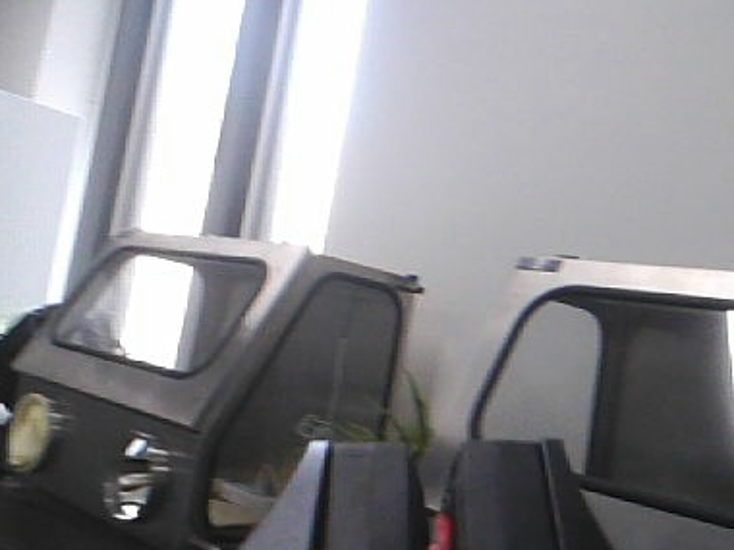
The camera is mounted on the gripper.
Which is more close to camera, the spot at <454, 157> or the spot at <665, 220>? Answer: the spot at <665, 220>
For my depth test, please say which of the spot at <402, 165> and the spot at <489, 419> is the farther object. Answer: the spot at <402, 165>
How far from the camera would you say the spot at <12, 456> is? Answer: 193 centimeters
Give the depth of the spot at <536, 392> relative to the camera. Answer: 118 centimeters
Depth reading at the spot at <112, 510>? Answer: 164 centimeters
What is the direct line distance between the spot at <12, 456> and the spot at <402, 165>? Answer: 103 centimeters
